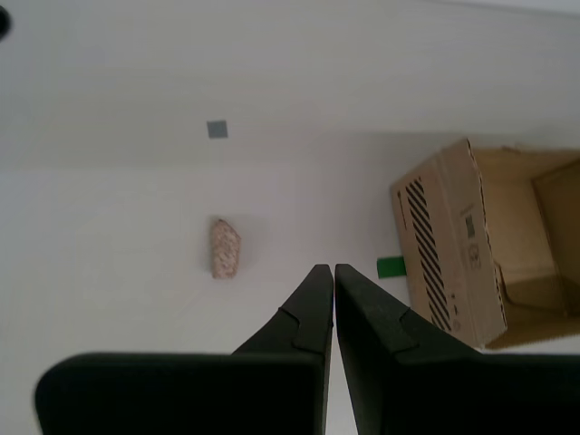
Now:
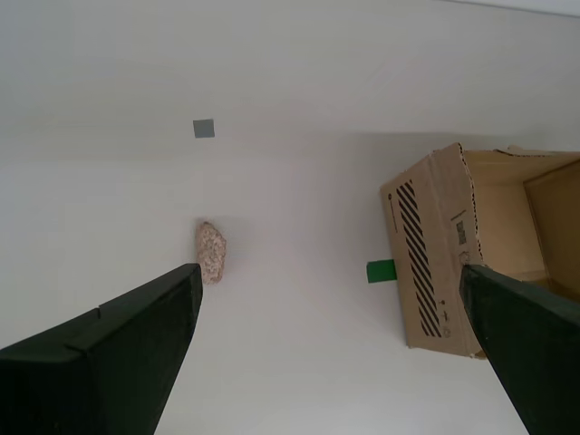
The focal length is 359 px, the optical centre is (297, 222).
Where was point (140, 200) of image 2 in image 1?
[156, 199]
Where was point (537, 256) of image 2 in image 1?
[546, 253]
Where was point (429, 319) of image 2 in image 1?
[439, 313]
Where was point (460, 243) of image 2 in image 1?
[469, 236]
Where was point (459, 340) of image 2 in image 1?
[468, 332]
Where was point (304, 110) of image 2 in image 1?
[314, 110]
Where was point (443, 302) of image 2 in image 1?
[453, 296]
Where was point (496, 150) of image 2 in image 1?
[503, 148]
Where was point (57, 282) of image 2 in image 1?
[78, 277]
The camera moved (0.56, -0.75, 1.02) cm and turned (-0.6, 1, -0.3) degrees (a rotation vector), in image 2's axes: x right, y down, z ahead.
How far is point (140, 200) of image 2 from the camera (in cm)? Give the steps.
In image 1: (156, 199)
Lens distortion: small
Without the rotation = (156, 199) rotated by (0.6, -1, 0.3) degrees = (149, 194)
Disparity in x = 149 - 140 = 9 px, too small to triangulate
Depth by eye ≈ 37.5 cm
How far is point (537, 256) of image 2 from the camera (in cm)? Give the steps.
In image 1: (546, 253)
Lens distortion: small
Without the rotation = (546, 253) rotated by (0.6, -1, 0.3) degrees = (536, 250)
Disparity in y = 250 - 256 = -6 px, too small to triangulate
Depth by eye ≈ 46.3 cm
